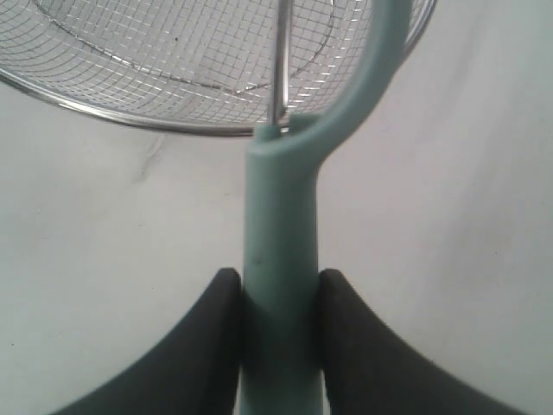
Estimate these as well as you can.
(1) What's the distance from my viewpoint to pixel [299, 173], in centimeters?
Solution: 10.2cm from the camera.
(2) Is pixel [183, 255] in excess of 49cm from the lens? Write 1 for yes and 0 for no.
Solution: 0
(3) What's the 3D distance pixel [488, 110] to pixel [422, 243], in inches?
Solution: About 3.6in, straight-line.
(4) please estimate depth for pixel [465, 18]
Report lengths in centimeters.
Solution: The camera is 26.9cm from pixel [465, 18].
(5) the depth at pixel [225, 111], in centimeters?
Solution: It's roughly 26.4cm from the lens.
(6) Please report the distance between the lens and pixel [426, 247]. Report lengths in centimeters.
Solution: Pixel [426, 247] sits about 25.2cm away.
